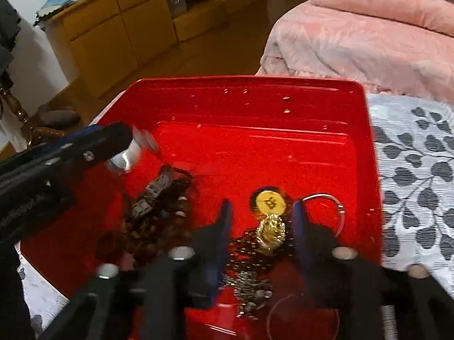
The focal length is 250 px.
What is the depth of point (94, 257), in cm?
17.8
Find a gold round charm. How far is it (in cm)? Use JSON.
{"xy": [270, 203], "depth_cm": 19.7}
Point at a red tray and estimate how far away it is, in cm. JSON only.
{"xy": [297, 135], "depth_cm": 26.0}
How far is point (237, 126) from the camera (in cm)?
27.6
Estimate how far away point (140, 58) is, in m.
1.454
